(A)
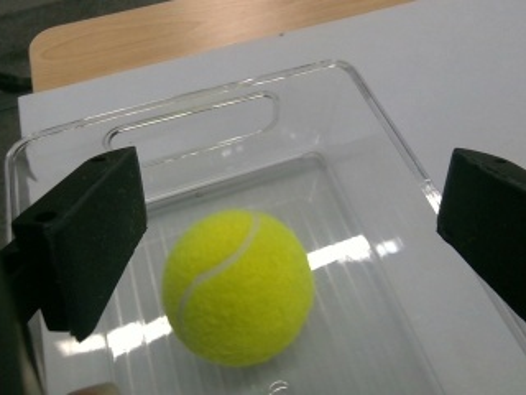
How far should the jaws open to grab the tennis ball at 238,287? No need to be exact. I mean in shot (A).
6 cm
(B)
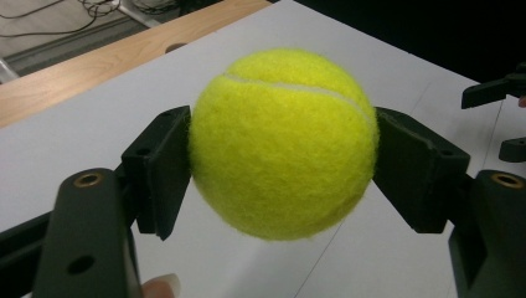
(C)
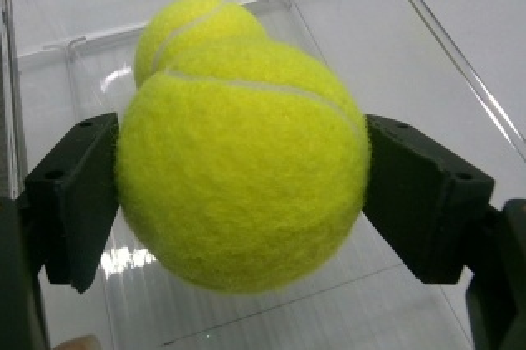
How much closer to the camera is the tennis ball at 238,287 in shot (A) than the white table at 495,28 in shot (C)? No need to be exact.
9 cm
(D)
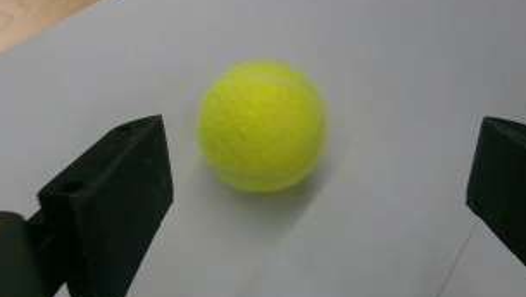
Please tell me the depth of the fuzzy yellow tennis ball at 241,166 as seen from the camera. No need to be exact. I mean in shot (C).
8 cm
